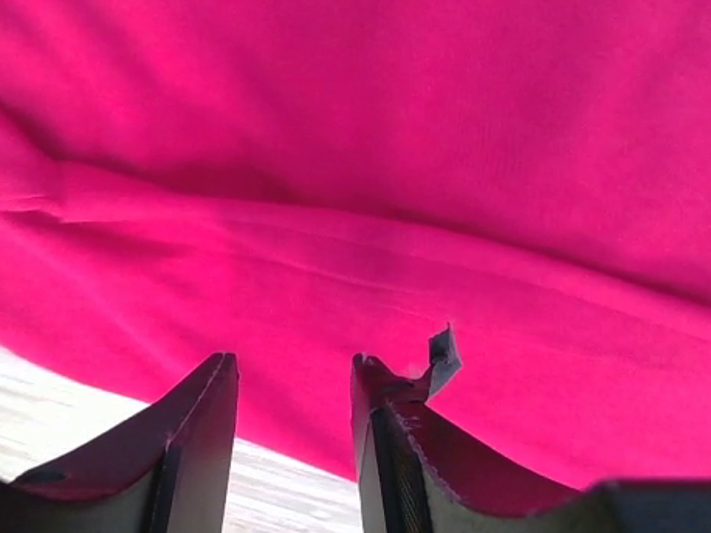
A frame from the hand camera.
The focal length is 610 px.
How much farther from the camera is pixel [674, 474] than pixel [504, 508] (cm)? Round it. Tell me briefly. Around 16 centimeters deeper.
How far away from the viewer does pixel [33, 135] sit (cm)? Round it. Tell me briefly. Approximately 16 centimeters.
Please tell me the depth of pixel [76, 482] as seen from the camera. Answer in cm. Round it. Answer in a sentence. That's 7 centimeters.
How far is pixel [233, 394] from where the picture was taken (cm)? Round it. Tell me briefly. Roughly 14 centimeters from the viewpoint.
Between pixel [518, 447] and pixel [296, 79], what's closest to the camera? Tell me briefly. Going with pixel [296, 79].
